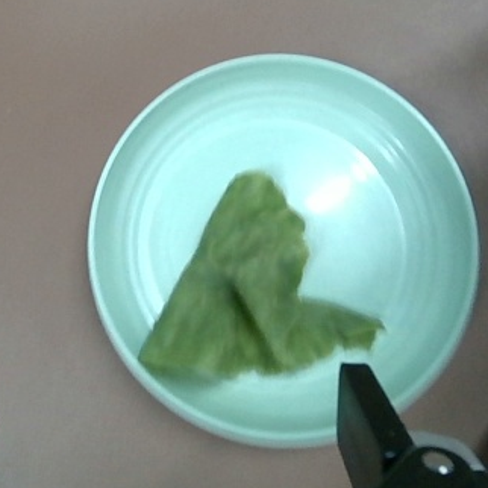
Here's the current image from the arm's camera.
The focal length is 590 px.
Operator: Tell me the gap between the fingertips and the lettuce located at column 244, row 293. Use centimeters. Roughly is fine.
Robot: approx 14 cm
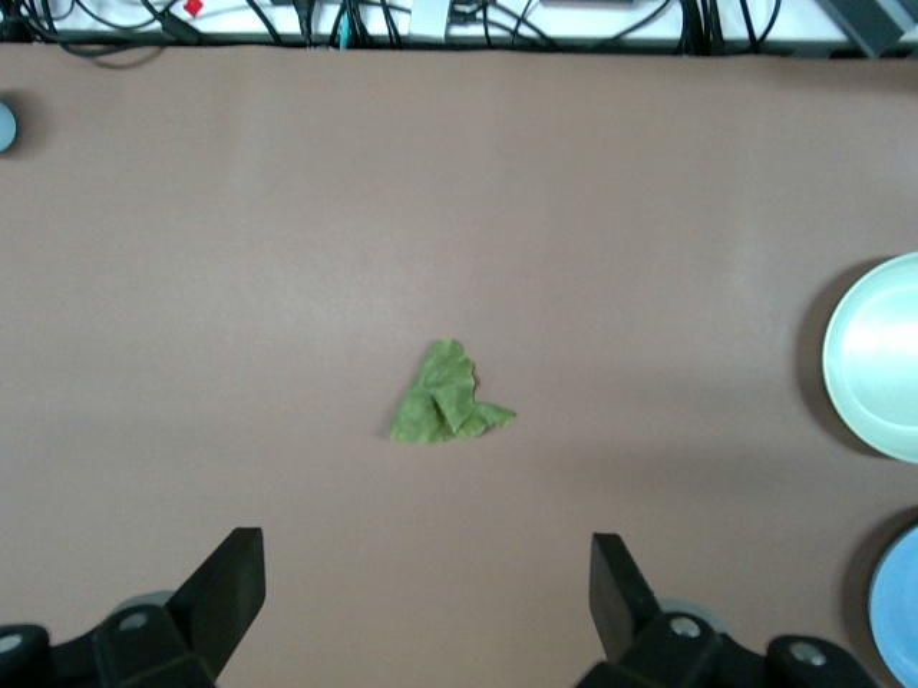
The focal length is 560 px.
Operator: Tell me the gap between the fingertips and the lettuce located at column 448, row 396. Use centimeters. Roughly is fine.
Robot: approx 39 cm
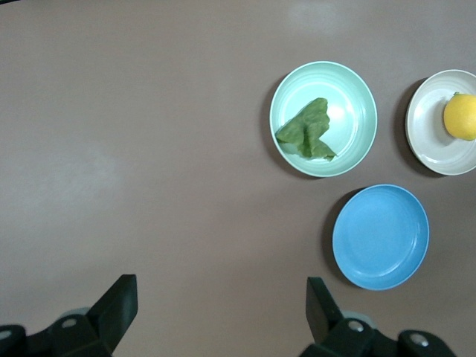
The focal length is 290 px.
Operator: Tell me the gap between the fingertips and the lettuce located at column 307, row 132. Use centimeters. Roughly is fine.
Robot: approx 39 cm
